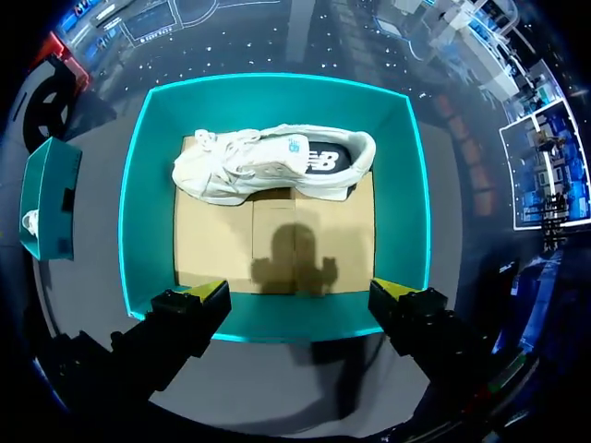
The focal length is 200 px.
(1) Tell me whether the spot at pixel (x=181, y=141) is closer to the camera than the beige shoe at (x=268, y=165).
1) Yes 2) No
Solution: 2) No
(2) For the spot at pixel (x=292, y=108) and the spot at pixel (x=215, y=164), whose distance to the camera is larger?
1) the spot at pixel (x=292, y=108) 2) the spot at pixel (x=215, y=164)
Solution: 1) the spot at pixel (x=292, y=108)
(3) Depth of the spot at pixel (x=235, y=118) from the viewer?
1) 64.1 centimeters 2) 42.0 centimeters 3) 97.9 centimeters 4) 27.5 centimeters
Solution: 4) 27.5 centimeters
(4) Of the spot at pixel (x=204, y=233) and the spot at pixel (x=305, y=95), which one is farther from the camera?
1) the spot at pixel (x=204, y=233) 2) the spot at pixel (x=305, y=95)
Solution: 1) the spot at pixel (x=204, y=233)
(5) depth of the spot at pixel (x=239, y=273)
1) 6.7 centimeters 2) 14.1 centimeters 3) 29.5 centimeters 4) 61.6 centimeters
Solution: 3) 29.5 centimeters
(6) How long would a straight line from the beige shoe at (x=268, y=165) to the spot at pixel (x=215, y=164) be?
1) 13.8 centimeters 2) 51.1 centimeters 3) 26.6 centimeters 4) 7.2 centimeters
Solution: 4) 7.2 centimeters
